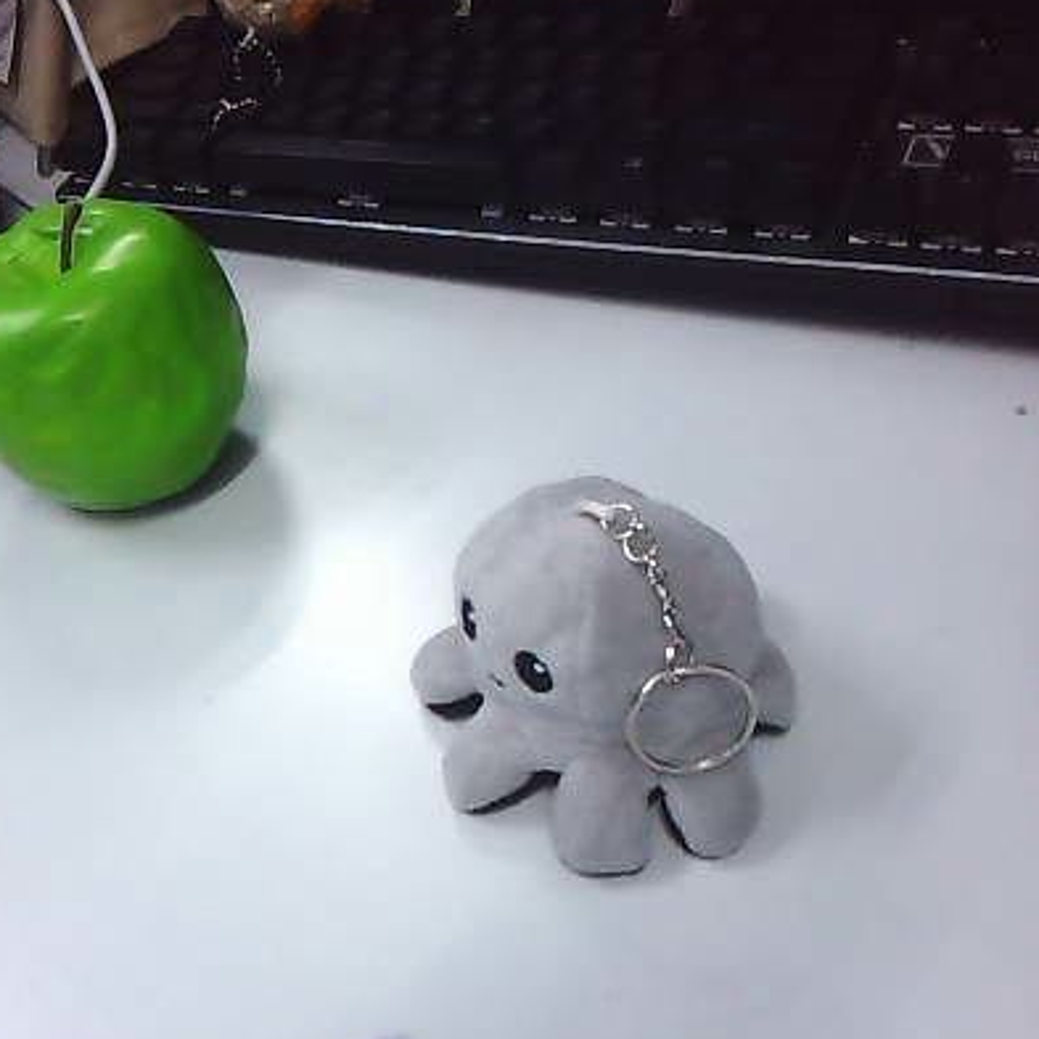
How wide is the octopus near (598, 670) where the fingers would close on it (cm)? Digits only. 6.4
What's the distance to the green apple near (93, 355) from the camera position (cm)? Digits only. 29.9
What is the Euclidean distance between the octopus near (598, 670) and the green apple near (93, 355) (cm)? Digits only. 15.6
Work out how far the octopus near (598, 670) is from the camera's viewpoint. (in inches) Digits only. 8.9
